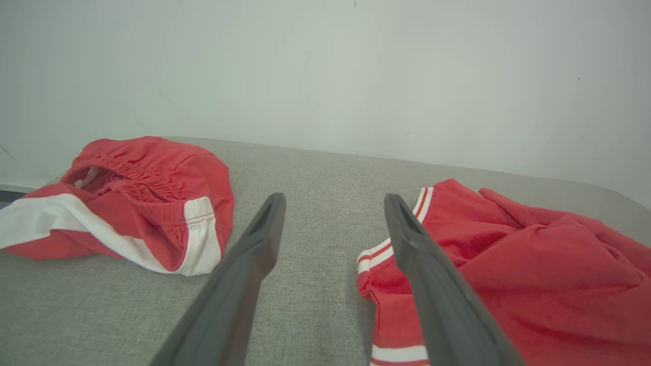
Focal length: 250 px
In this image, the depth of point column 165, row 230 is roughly 18.2 centimetres.
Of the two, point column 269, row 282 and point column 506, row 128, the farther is point column 506, row 128.
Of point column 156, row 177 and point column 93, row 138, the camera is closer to point column 156, row 177.
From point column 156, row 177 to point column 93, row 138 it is 57.0 centimetres.
